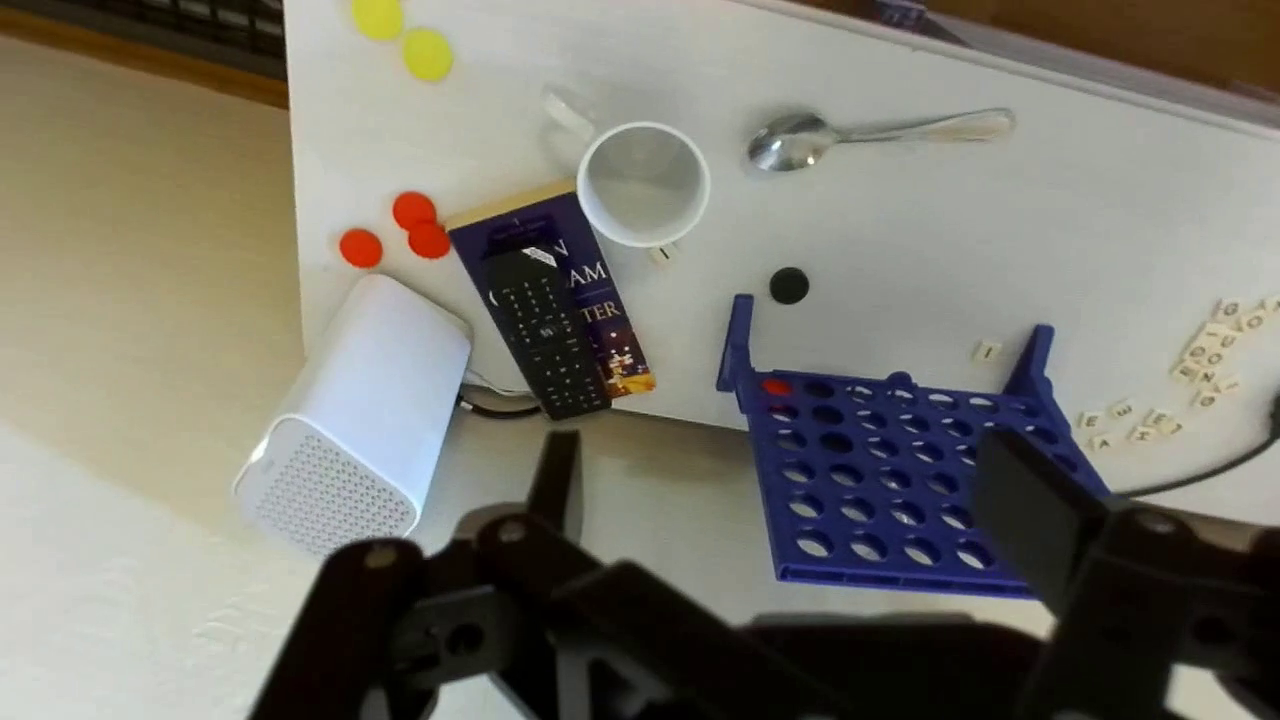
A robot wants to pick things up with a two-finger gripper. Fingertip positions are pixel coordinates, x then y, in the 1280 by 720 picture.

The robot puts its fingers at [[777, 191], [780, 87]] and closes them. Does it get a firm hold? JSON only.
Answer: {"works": true}

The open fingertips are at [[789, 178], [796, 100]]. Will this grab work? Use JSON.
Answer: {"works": true}

